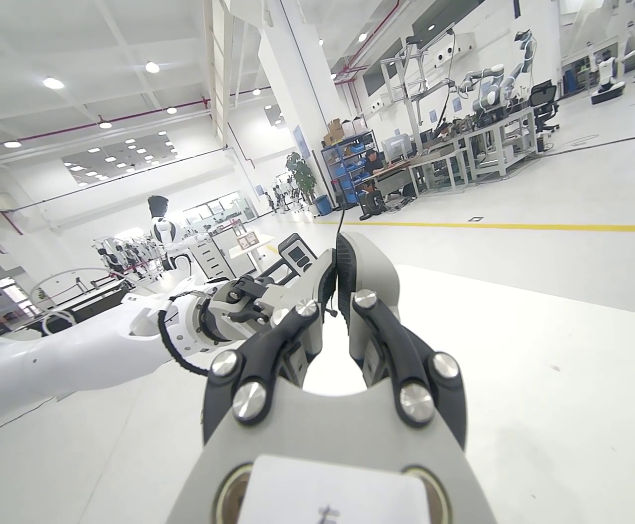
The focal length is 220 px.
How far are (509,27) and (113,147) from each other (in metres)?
9.426

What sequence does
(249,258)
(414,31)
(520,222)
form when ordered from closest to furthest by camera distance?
(520,222), (249,258), (414,31)

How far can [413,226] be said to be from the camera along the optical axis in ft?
9.899

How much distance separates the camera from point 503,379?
36.5 cm

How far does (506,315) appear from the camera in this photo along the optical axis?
0.471 m

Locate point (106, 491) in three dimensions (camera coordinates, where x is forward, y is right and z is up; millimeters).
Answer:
(1194, -1271, -1359)

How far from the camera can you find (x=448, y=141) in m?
3.572

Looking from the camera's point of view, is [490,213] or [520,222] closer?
[520,222]

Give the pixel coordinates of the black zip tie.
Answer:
(341,224)

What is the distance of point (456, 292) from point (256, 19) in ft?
17.114

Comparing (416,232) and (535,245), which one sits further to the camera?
(416,232)

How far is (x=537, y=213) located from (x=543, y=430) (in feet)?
8.232

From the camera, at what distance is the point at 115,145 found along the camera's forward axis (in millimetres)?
5735

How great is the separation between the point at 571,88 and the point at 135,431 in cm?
818.9

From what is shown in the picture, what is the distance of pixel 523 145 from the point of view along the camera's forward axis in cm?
350.6

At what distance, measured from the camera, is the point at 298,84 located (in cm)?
411.9

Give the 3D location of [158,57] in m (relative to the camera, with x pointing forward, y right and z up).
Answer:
(4.592, -3.710, 3.893)

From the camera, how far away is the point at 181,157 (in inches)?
245.51
